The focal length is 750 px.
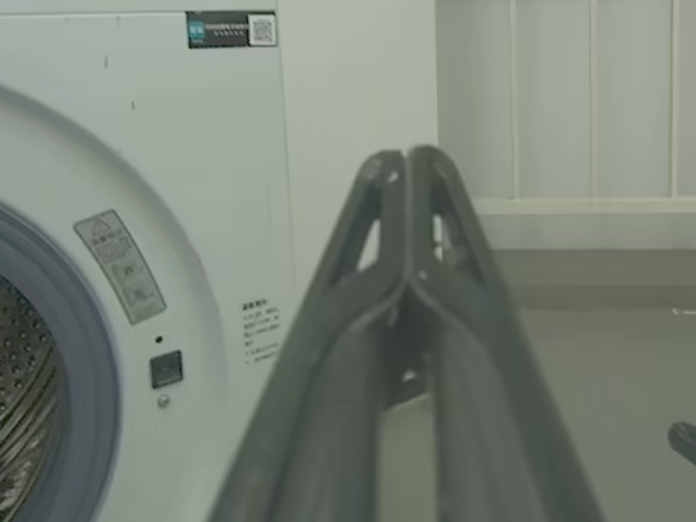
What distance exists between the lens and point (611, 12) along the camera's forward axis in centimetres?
166.7

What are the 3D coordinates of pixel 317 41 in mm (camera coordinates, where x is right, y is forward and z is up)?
(-53, 1186, 354)

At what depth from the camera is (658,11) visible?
162.5 centimetres

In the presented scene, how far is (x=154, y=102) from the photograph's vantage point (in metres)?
0.49

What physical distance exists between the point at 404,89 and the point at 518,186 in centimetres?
70.4

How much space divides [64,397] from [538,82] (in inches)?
59.40

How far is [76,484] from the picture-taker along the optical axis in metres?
0.55

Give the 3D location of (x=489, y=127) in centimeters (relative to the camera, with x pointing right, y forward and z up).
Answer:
(35.9, 187.9, 34.1)

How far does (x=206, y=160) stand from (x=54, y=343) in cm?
15.5

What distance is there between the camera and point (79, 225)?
50.2 cm

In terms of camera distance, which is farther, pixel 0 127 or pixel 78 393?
pixel 78 393

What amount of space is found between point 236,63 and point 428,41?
0.87m

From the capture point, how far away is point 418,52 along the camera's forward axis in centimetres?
130.4

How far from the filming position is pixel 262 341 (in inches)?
22.54

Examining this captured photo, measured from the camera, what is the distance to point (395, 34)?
4.152 ft

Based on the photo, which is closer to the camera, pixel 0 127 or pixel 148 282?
pixel 0 127

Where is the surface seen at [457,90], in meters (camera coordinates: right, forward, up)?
(0.276, 1.872, 0.435)

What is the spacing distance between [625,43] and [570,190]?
15.73 inches

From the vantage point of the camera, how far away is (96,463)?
1.807 ft

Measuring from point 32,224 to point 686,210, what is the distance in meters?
1.64
